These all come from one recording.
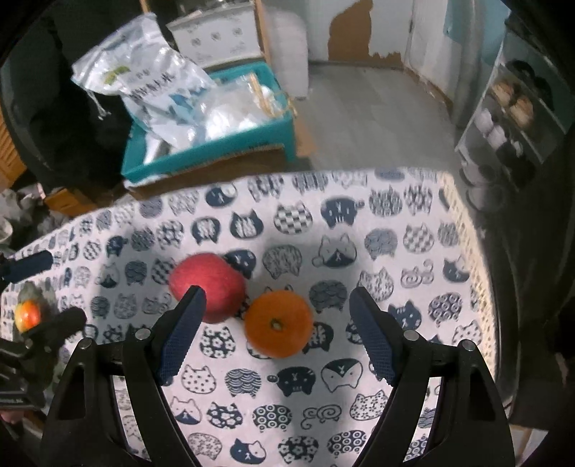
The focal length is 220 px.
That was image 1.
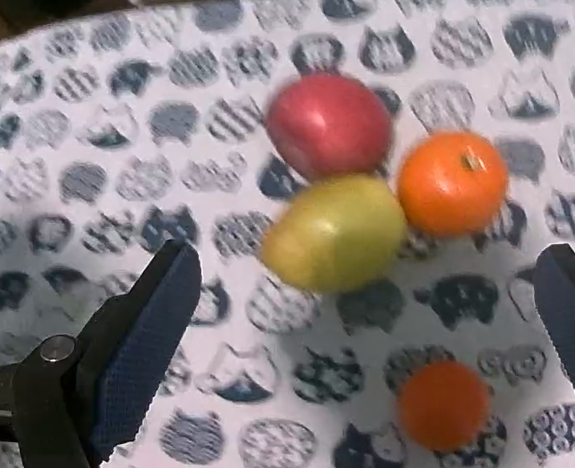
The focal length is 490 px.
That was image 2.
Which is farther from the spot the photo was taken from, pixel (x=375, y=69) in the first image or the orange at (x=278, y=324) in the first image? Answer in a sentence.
Measured from the camera, the farther of pixel (x=375, y=69) in the first image and the orange at (x=278, y=324) in the first image is pixel (x=375, y=69) in the first image.
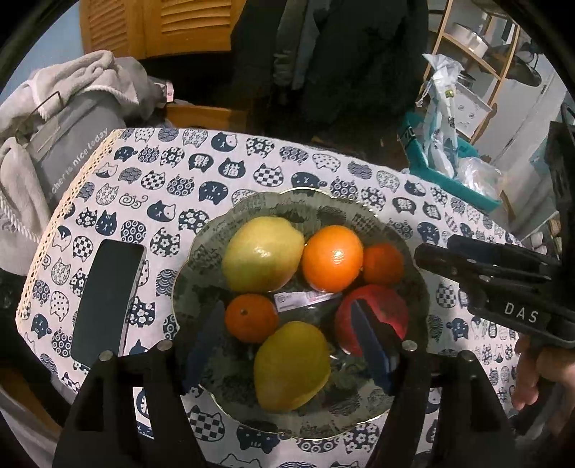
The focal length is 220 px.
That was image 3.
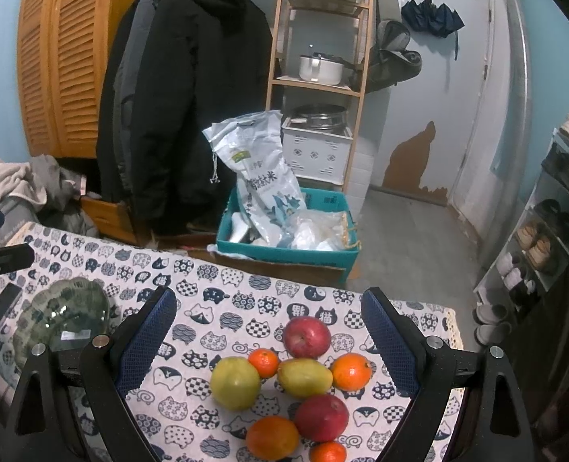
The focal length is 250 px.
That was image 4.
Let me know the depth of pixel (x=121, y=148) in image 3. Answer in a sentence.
From where the picture was taken, pixel (x=121, y=148) in image 3 is about 27.8 centimeters away.
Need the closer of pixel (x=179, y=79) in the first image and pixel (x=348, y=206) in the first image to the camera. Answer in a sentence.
Of the two, pixel (x=179, y=79) in the first image and pixel (x=348, y=206) in the first image, the one nearest the camera is pixel (x=348, y=206) in the first image.
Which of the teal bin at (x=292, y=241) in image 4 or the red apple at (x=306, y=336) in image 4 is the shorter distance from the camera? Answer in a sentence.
From the camera's viewpoint, the closer of the teal bin at (x=292, y=241) in image 4 and the red apple at (x=306, y=336) in image 4 is the red apple.
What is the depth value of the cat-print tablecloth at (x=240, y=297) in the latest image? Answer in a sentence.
The z-distance from the camera to the cat-print tablecloth at (x=240, y=297) in the latest image is 43.6 centimeters.
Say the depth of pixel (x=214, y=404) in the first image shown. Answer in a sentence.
Pixel (x=214, y=404) in the first image shown sits 18.4 centimeters from the camera.
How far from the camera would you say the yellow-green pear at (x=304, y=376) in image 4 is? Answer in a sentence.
The distance from the camera to the yellow-green pear at (x=304, y=376) in image 4 comes out to 29.5 centimeters.
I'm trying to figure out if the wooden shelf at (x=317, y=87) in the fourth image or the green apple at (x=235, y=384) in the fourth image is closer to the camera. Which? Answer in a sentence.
Of the wooden shelf at (x=317, y=87) in the fourth image and the green apple at (x=235, y=384) in the fourth image, the one in front from the camera's view is the green apple.
